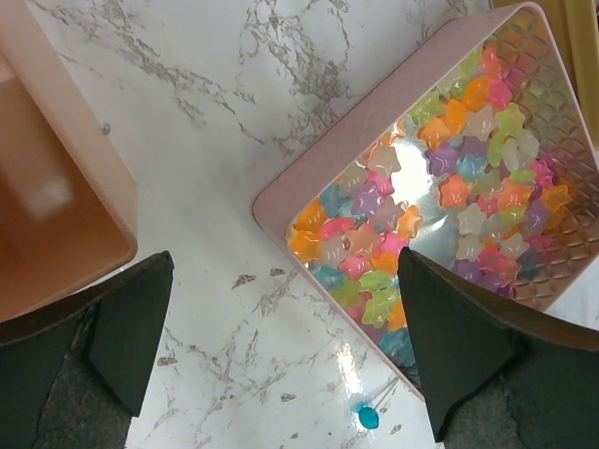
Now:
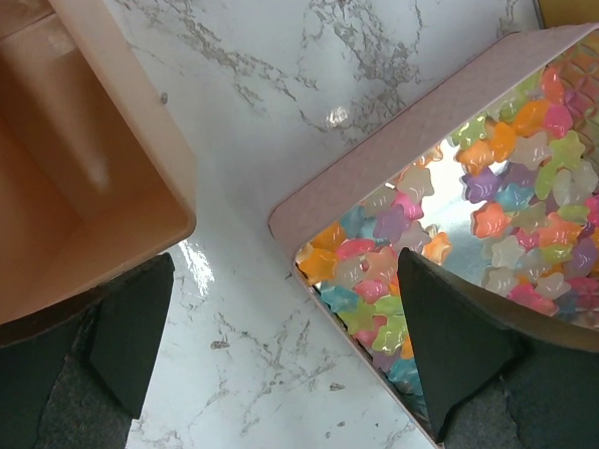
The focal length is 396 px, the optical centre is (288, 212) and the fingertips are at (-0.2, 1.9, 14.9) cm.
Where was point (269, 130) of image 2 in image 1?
[211, 142]
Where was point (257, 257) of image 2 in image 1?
[203, 268]
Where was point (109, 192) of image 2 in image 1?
[46, 222]
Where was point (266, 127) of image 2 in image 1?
[208, 139]
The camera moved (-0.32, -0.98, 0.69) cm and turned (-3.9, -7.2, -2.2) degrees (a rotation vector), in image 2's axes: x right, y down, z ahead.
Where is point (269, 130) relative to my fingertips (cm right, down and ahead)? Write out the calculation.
In image 1: (211, 142)
Lens distortion: small
With the camera's turn undone = (211, 142) rotated by (3.9, 7.2, 2.2) degrees = (264, 113)
Disparity in y = 113 - 130 = -17 px
Pixels from centre = 113 - 212 = -99 px
Depth = (focal length * move down - pixels from centre * move ahead) / disparity = (396 * (-0.98) - (-99) * 0.69) / (-17) = (-388.08 - (-68.31)) / (-17) = -319.77 / (-17) = 18.8 cm
Right of the camera = (x - centre x) * depth / focal length = (269 - 288) * 18.8 / 396 = -0.9 cm
Down from the camera = (y - centre y) * depth / focal length = (130 - 212) * 18.8 / 396 = -3.9 cm
From the fingertips = (right, down, depth) - fingertips = (-0.9, -3.9, 18.8) - (-0.2, 1.9, 14.9) = (-0.7, -5.8, 3.9) cm
Is that point where the fingertips would close? no
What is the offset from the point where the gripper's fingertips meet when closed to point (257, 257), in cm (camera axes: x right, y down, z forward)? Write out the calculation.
In image 1: (203, 268)
Lens distortion: small
With the camera's turn undone = (203, 268) rotated by (3.9, 7.2, 2.2) degrees = (253, 238)
Disparity in y = 238 - 257 = -19 px
Pixels from centre = 238 - 212 = 26 px
Depth = (focal length * move down - pixels from centre * move ahead) / disparity = (396 * (-0.98) - 26 * 0.69) / (-19) = (-388.08 - 17.94) / (-19) = -406.02 / (-19) = 21.4 cm
Right of the camera = (x - centre x) * depth / focal length = (257 - 288) * 21.4 / 396 = -1.7 cm
Down from the camera = (y - centre y) * depth / focal length = (257 - 212) * 21.4 / 396 = 2.4 cm
From the fingertips = (right, down, depth) - fingertips = (-1.7, 2.4, 21.4) - (-0.2, 1.9, 14.9) = (-1.5, 0.5, 6.5) cm
Is that point where the fingertips would close? no
